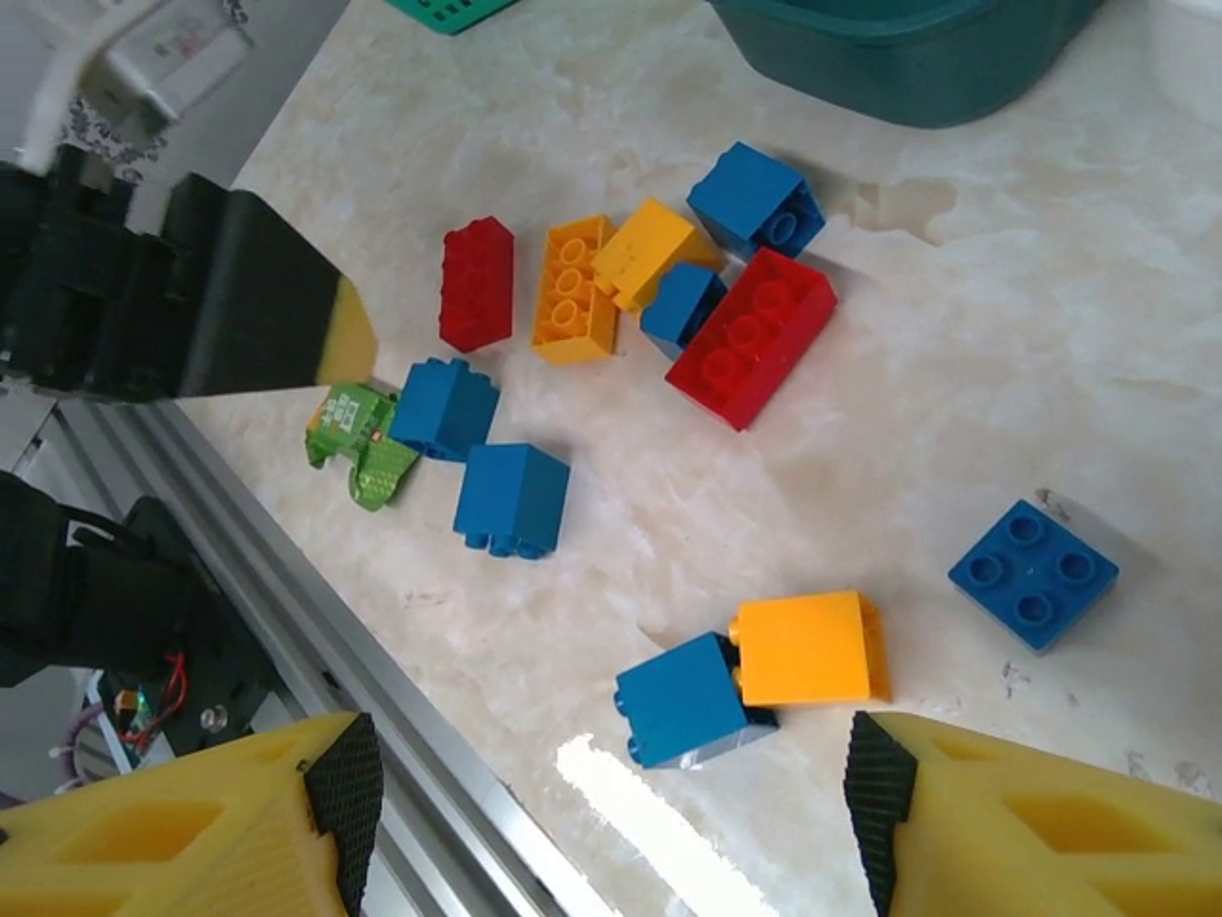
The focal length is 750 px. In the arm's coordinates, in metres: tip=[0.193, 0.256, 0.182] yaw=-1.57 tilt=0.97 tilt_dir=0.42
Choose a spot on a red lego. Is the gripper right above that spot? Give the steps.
Red lego: at (778, 306)
Where the gripper would land: (897, 772)
Offset right in the picture ≈ -0.015 m
Offset up in the picture ≈ 0.162 m
Picture right, in the arm's axes = (cos(yaw), sin(yaw)) = (cos(-1.57), sin(-1.57)) = (0.001, -1.000)
Picture up, in the arm's axes = (-sin(yaw), cos(yaw)) = (1.000, 0.001)
Move = offset right · picture right + offset up · picture up = -0.015 · (0.001, -1.000) + 0.162 · (1.000, 0.001) = (0.162, 0.015) m
Goal = tip + move = (0.193, 0.256) + (0.162, 0.015) = (0.355, 0.271) m
Length of the move = √(0.162² + 0.015²) = 0.163 m
Lined up (within 0.02 m)? 0.163 ≥ 0.02, so no
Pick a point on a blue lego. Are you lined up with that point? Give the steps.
Blue lego: at (1033, 574)
Where the gripper would land: (897, 772)
Offset right in the picture ≈ 0.049 m
Offset up in the picture ≈ 0.051 m
Picture right, in the arm's axes = (cos(yaw), sin(yaw)) = (cos(-1.57), sin(-1.57)) = (0.001, -1.000)
Picture up, in the arm's axes = (-sin(yaw), cos(yaw)) = (1.000, 0.001)
Move = offset right · picture right + offset up · picture up = 0.049 · (0.001, -1.000) + 0.051 · (1.000, 0.001) = (0.051, -0.049) m
Goal = tip + move = (0.193, 0.256) + (0.051, -0.049) = (0.244, 0.207) m
Length of the move = √(0.051² + (-0.049)²) = 0.071 m
Lined up (within 0.02 m)? 0.071 ≥ 0.02, so no
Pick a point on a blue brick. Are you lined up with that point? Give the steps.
Blue brick: at (753, 201)
Where the gripper would land: (897, 772)
Offset right in the picture ≈ -0.016 m
Offset up in the picture ≈ 0.203 m
Picture right, in the arm's axes = (cos(yaw), sin(yaw)) = (cos(-1.57), sin(-1.57)) = (0.001, -1.000)
Picture up, in the arm's axes = (-sin(yaw), cos(yaw)) = (1.000, 0.001)
Move = offset right · picture right + offset up · picture up = -0.016 · (0.001, -1.000) + 0.203 · (1.000, 0.001) = (0.203, 0.016) m
Goal = tip + move = (0.193, 0.256) + (0.203, 0.016) = (0.396, 0.272) m
Length of the move = √(0.203² + 0.016²) = 0.204 m
Lined up (within 0.02 m)? 0.204 ≥ 0.02, so no
